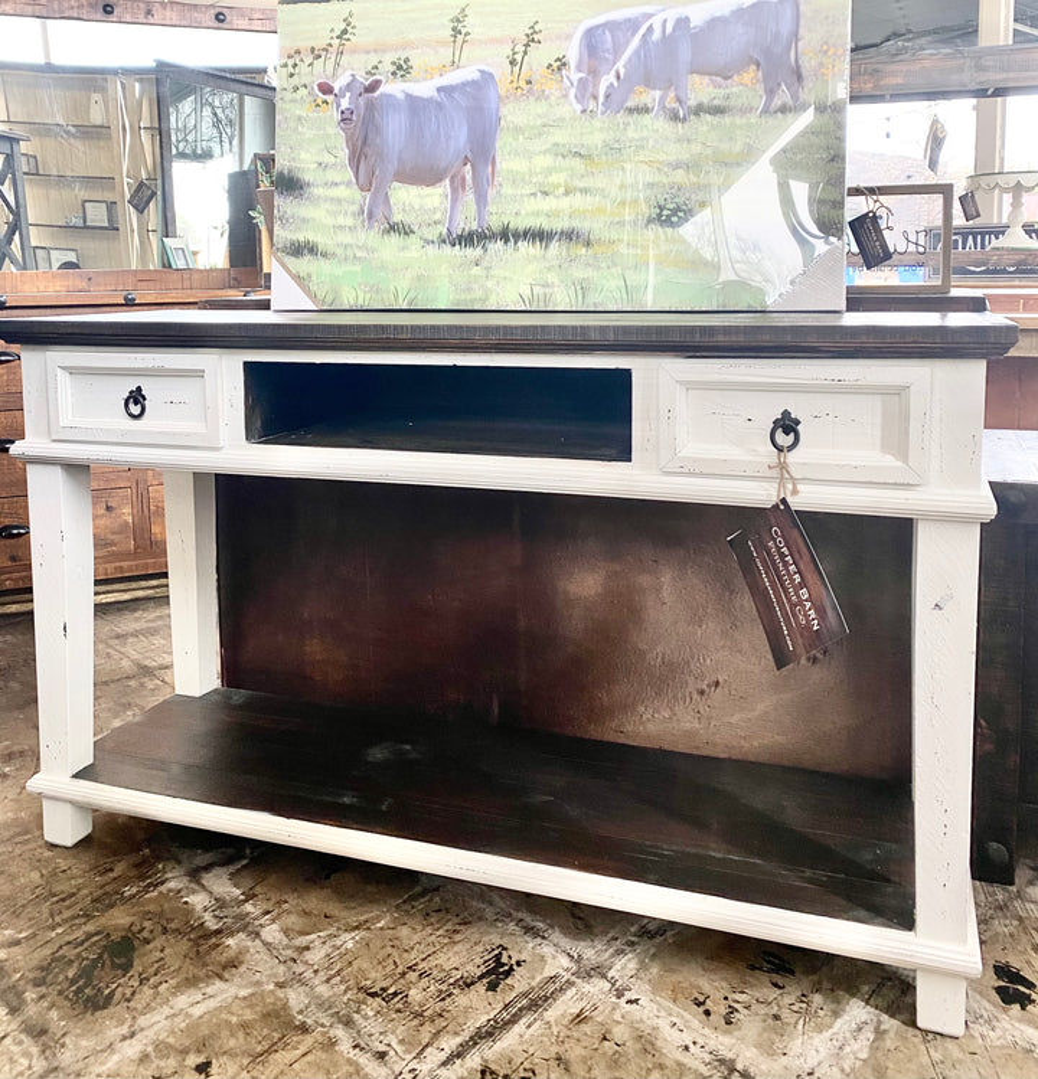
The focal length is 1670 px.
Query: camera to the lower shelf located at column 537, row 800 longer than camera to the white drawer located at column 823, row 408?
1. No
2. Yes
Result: 2
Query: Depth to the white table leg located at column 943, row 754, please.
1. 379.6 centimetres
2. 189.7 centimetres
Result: 2
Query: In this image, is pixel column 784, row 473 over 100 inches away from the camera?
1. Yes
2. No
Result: 2
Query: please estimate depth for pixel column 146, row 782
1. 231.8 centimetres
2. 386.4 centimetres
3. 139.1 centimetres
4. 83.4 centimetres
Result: 1
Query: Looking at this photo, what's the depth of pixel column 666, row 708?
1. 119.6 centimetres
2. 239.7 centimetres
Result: 2
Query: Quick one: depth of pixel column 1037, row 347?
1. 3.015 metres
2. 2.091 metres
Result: 1
